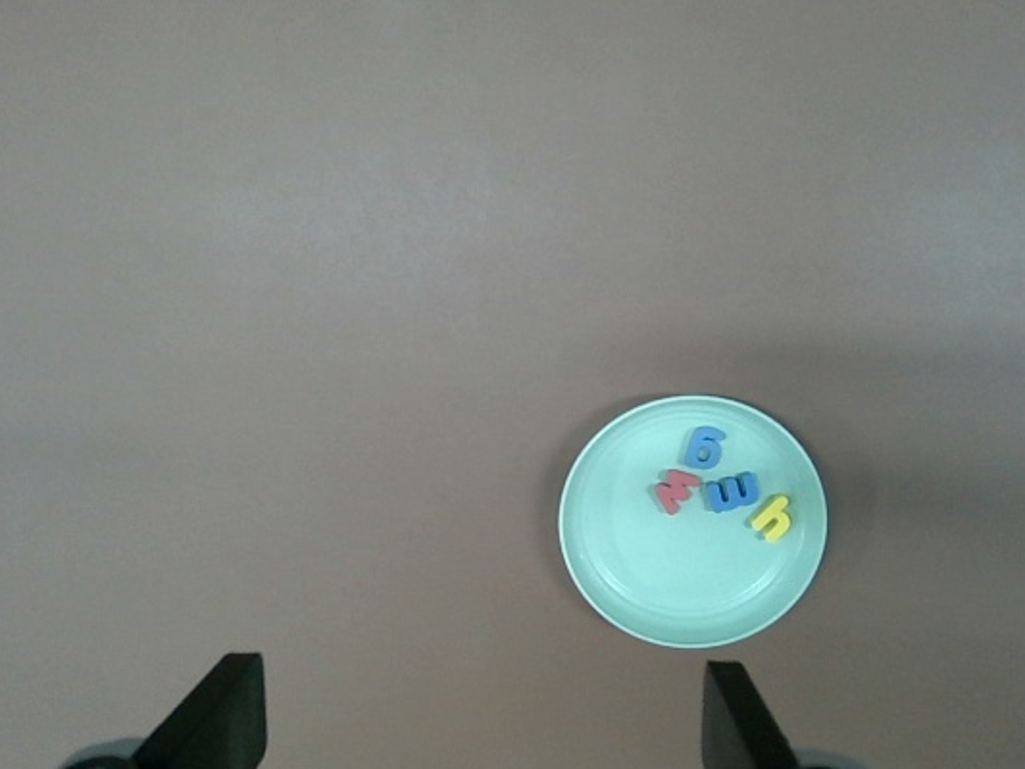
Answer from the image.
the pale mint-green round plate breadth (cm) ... 19.9
